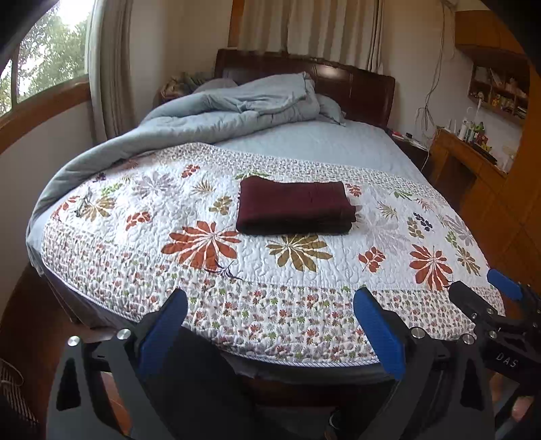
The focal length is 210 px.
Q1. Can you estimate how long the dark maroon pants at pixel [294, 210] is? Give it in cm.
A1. 30.4

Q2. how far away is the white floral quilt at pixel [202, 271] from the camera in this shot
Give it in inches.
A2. 15.6

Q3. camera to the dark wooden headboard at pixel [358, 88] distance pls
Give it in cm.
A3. 152.9

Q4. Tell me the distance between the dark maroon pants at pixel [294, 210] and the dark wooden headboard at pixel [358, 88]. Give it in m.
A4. 1.857

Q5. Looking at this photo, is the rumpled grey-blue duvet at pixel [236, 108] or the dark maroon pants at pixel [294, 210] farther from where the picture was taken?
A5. rumpled grey-blue duvet

